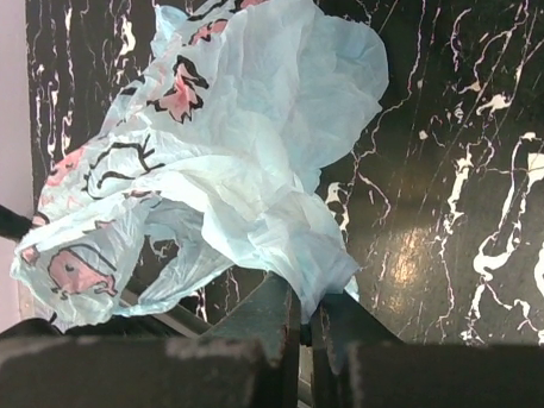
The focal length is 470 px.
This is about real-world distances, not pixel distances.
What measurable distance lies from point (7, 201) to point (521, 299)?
0.776 m

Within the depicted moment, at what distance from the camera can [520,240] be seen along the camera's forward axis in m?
0.298

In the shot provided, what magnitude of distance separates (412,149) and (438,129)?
0.081 ft

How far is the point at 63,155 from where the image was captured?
2.188 ft

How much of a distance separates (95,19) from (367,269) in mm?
433

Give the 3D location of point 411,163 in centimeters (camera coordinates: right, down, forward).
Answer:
(10.4, -3.0, 33.9)

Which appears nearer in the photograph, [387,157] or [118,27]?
[387,157]

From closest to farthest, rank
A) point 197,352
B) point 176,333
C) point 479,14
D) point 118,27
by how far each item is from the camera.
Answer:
point 197,352 → point 479,14 → point 118,27 → point 176,333

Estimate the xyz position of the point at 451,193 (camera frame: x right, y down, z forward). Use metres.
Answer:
(0.128, -0.008, 0.323)

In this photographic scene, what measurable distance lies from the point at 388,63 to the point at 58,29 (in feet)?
1.548

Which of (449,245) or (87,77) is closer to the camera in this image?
(449,245)

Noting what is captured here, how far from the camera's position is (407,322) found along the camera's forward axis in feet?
1.198

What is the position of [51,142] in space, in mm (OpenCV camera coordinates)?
(-310, -88, 683)

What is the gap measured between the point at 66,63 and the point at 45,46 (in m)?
0.052

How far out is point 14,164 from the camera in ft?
2.564

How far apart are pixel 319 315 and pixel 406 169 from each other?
0.270 m

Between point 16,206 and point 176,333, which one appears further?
point 16,206

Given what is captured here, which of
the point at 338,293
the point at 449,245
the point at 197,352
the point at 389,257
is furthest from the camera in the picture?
the point at 389,257

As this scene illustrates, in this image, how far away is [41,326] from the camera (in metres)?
0.573

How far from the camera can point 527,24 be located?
273 mm

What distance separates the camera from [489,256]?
1.027 feet

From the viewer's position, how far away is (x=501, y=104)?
0.291 metres

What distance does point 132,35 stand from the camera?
523 millimetres
